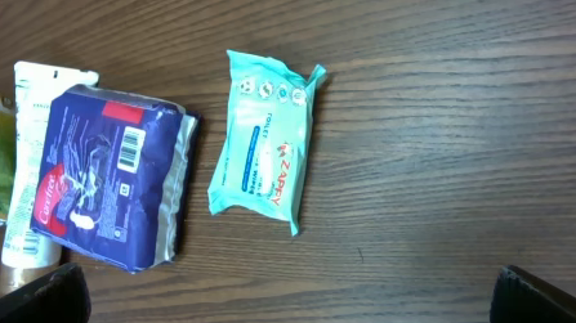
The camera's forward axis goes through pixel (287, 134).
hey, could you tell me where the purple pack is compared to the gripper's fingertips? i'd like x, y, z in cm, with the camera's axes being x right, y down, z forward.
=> [-12.8, -2.2, 22.1]
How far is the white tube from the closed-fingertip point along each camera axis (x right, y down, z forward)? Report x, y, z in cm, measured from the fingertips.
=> [-22.8, 7.1, 27.5]
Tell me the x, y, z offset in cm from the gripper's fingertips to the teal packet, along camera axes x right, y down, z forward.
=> [-1.9, -1.1, 20.9]
